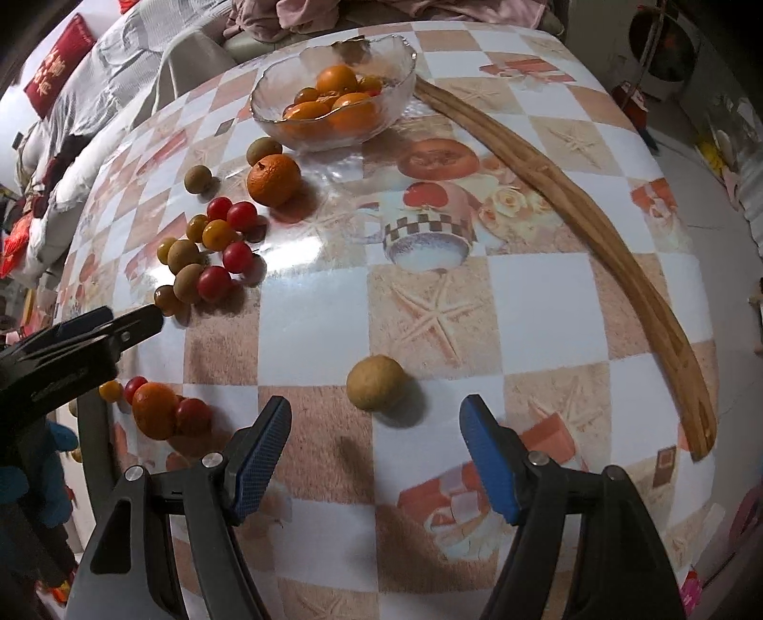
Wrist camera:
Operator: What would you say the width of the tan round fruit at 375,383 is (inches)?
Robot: About 1.1 inches.
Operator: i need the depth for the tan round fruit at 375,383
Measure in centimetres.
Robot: About 12.0 centimetres.
